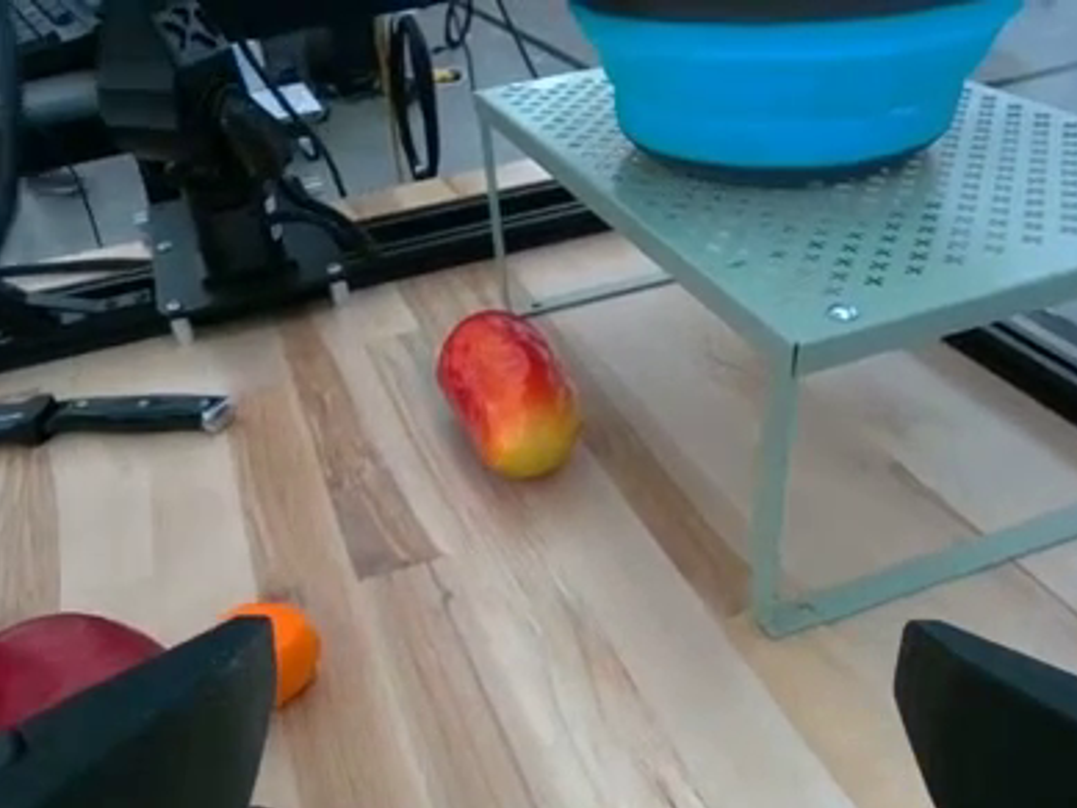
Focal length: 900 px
the perforated metal stand located at (1047, 208) z distance from camera: 32.7 centimetres
breadth of the red speckled fruit located at (499, 374): 5.6 centimetres
the black knife located at (34, 419) depth (from camera): 50.3 centimetres
depth reading for the red speckled fruit located at (499, 374): 43.4 centimetres
the blue bowl located at (765, 98) distance to camera: 32.0 centimetres
